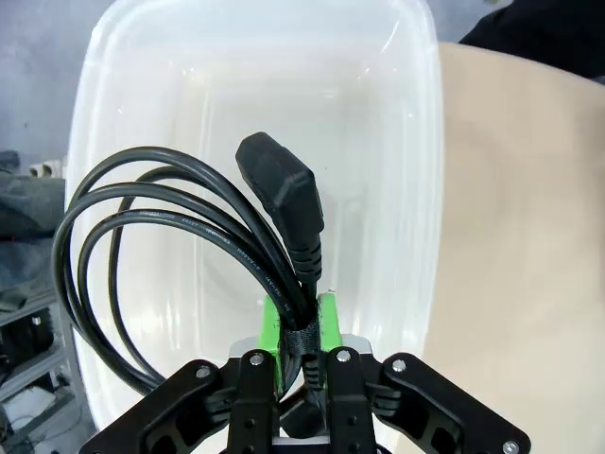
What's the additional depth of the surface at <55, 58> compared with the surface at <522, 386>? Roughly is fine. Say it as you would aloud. ninety-one centimetres
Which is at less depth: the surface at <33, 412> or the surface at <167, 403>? the surface at <167, 403>
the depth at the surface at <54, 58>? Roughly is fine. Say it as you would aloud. one hundred nineteen centimetres
